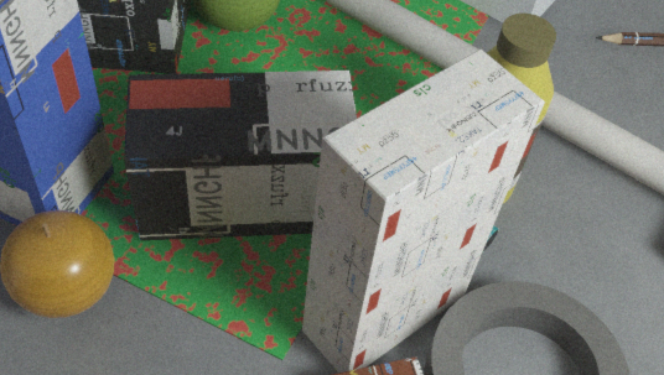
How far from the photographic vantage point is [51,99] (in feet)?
1.434

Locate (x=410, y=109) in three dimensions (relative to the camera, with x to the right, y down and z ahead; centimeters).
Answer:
(3.4, -3.4, 35.7)

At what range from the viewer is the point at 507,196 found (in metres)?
0.545

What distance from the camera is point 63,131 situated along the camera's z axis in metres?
0.461

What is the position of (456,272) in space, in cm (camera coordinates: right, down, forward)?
(6.9, 4.8, 46.0)

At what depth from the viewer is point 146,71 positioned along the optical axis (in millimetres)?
593

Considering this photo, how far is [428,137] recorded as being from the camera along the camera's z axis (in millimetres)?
348

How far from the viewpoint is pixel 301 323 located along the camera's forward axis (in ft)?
1.582

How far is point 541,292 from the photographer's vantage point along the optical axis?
0.482 meters

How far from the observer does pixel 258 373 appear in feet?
1.520

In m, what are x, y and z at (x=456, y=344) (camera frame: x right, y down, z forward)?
(0.069, 0.087, 0.457)

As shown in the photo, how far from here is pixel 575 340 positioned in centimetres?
47.4
